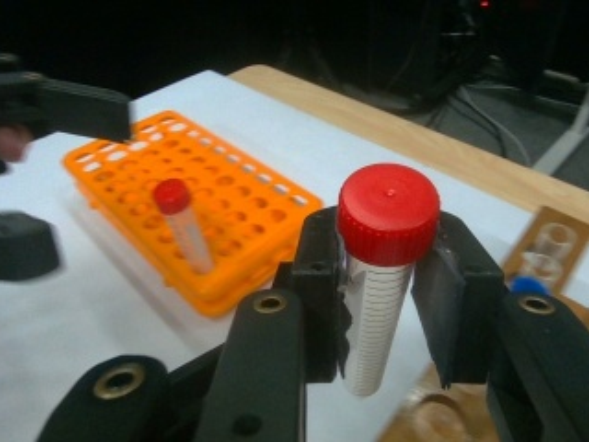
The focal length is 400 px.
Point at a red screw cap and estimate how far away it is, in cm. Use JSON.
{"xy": [387, 199], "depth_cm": 7.1}
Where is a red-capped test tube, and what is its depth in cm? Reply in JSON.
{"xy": [170, 190], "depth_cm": 22.8}
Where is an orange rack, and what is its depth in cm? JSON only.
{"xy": [253, 207], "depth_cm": 33.3}
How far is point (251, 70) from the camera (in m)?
0.669
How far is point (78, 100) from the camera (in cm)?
19.3
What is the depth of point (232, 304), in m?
0.296
